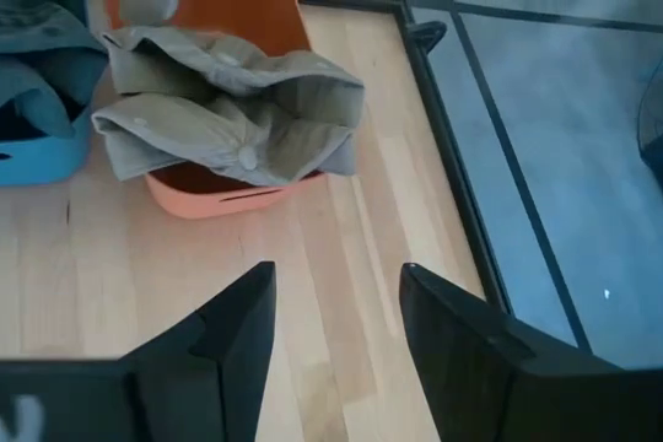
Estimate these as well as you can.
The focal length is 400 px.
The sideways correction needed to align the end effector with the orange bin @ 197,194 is 9.8 cm left.
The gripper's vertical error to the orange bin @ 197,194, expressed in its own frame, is 4.1 cm down.
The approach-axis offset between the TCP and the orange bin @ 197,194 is 22.0 cm.
